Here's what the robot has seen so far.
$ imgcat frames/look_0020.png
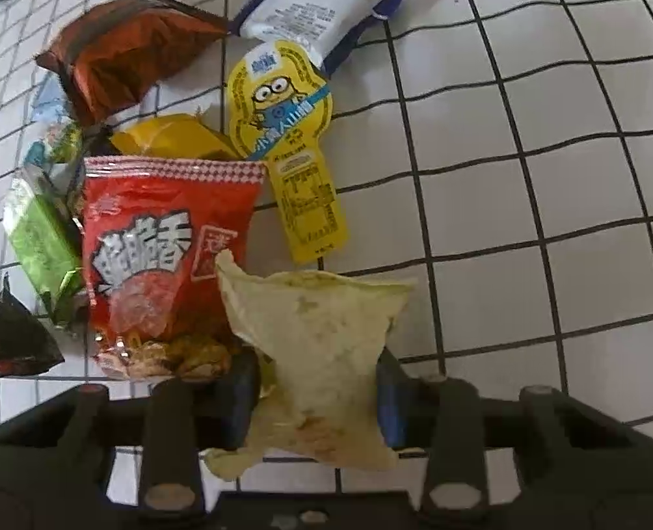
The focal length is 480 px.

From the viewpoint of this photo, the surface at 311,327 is 13.1 cm away.
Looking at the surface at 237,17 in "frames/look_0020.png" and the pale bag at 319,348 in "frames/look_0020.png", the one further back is the surface at 237,17 in "frames/look_0020.png".
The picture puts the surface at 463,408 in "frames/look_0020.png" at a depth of 8.5 cm.
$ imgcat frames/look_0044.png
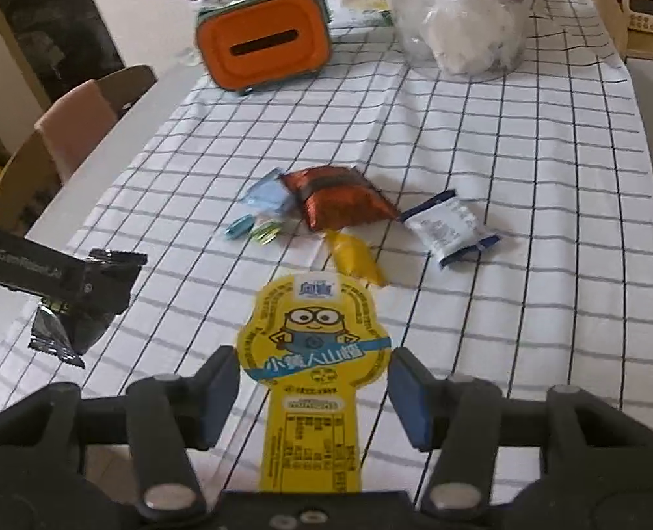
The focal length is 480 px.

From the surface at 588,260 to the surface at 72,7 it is 355.8 cm.
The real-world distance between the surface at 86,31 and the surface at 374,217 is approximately 335.5 cm.
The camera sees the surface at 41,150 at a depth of 78.9 cm.
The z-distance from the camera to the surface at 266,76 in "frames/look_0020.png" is 23.1 cm.
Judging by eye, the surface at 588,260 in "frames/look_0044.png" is 40.0 cm from the camera.
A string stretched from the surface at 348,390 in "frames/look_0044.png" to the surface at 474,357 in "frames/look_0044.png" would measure 26.8 cm.
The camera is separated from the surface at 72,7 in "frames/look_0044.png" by 270.9 cm.
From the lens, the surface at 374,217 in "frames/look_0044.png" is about 47.3 cm away.
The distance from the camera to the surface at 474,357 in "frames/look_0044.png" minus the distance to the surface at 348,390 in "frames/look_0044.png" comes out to 24.0 cm.
